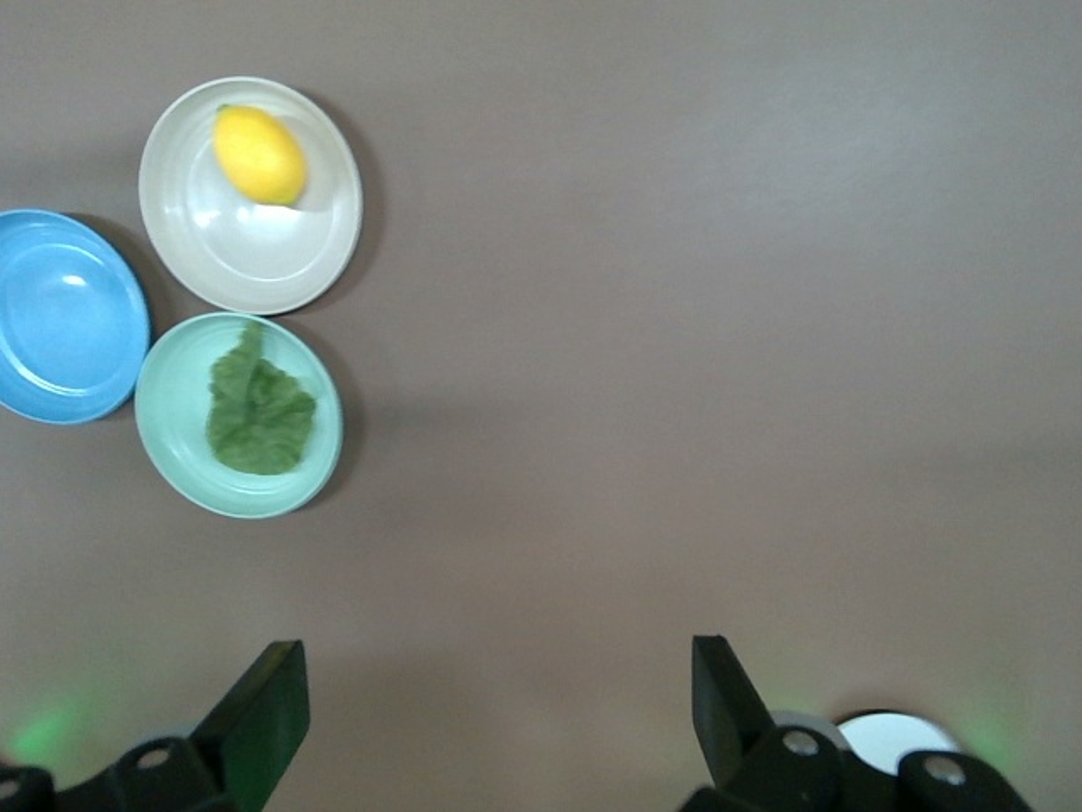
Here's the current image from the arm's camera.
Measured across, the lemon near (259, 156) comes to 0.067 meters.
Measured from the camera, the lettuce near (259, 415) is 0.607 meters away.
